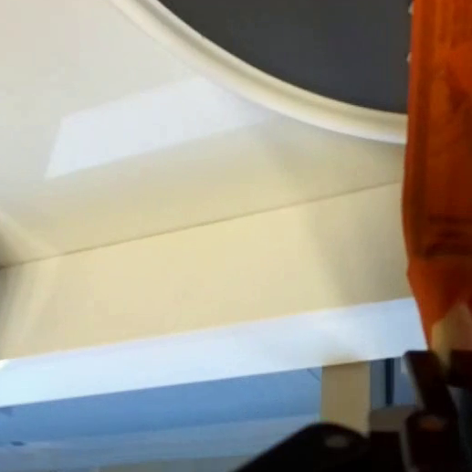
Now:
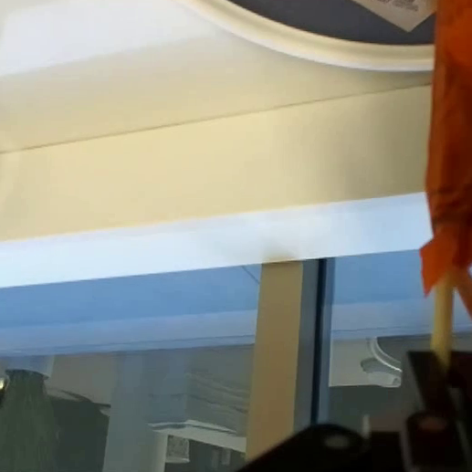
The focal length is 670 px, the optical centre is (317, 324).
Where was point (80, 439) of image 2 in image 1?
out of view
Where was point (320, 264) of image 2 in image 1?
[387, 364]
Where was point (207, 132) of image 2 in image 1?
[257, 226]
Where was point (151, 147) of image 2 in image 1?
[196, 245]
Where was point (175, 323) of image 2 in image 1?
[226, 430]
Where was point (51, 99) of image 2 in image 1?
[88, 201]
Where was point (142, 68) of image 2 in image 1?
[185, 161]
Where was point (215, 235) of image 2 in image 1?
[269, 338]
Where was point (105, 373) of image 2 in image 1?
out of view
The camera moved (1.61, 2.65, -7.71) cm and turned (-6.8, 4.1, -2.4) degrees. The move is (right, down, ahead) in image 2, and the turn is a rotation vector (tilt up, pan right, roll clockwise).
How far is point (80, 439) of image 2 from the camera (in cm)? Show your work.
Match in image 1: out of view, so can't triangulate
Depth ~ 113.7 cm
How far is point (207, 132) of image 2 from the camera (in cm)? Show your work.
Match in image 1: (257, 226)
Lens distortion: small
Without the rotation = (257, 226) rotated by (6.8, -4.1, 2.4) degrees = (212, 138)
Parallax in y = 138 - 132 = 6 px, too small to triangulate
Depth ~ 60.0 cm
